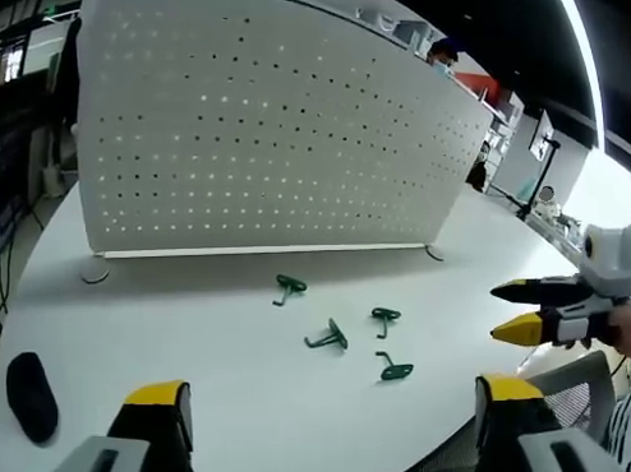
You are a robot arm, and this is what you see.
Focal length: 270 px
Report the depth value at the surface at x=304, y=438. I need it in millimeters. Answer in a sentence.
The surface at x=304, y=438 has a depth from the camera of 205 mm.
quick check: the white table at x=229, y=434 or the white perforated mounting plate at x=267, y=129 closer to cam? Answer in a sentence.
The nearer to the camera, of the white table at x=229, y=434 and the white perforated mounting plate at x=267, y=129, is the white table.
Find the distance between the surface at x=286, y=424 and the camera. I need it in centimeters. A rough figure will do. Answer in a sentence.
The surface at x=286, y=424 appears at a camera distance of 21 cm.
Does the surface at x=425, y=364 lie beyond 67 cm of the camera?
No
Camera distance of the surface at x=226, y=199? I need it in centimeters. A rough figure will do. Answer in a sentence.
From the lens, the surface at x=226, y=199 is about 36 cm away.
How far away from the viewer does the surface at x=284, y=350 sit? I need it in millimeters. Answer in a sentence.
In camera coordinates, the surface at x=284, y=350 has a depth of 292 mm.
